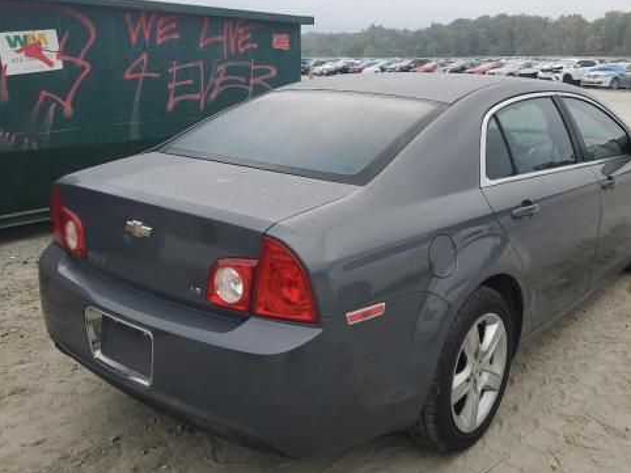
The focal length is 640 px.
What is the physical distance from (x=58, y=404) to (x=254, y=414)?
1474 millimetres

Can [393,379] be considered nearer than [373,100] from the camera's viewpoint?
Yes

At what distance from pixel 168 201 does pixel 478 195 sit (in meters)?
1.22

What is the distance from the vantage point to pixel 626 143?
400 centimetres

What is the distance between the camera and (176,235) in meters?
2.21

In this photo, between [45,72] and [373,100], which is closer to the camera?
[373,100]

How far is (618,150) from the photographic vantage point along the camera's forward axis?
3890 mm

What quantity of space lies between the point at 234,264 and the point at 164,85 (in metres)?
4.64

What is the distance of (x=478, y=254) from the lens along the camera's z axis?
2.48m

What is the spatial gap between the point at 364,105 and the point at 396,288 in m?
1.08

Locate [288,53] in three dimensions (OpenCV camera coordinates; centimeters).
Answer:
(-31, -213, 746)

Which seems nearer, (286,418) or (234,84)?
(286,418)

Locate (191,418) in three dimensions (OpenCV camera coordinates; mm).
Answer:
(-413, 610, 2189)

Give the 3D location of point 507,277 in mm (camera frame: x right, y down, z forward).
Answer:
(830, 176, 2732)

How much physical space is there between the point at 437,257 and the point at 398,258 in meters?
0.21

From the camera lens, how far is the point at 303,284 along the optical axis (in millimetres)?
1979

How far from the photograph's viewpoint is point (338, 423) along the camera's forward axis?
211 centimetres

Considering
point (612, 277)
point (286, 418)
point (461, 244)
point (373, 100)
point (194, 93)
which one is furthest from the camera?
point (194, 93)

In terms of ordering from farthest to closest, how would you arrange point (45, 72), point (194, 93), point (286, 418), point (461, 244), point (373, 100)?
1. point (194, 93)
2. point (45, 72)
3. point (373, 100)
4. point (461, 244)
5. point (286, 418)

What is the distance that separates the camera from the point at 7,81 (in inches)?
207

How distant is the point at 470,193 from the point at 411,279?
553 millimetres

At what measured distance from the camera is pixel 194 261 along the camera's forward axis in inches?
85.3

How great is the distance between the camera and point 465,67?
4704 centimetres
